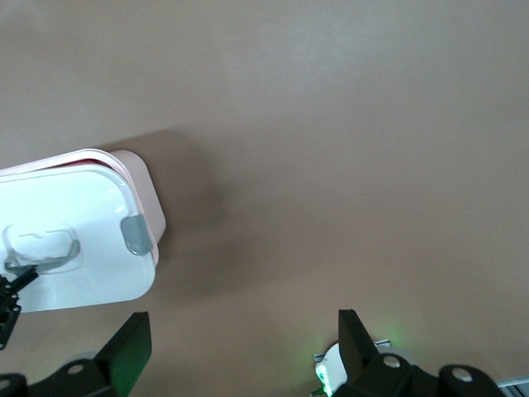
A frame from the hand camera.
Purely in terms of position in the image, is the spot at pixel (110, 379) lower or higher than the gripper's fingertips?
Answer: Lower.
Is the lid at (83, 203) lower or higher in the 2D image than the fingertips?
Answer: Higher.
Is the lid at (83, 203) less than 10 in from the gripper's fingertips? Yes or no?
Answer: No.
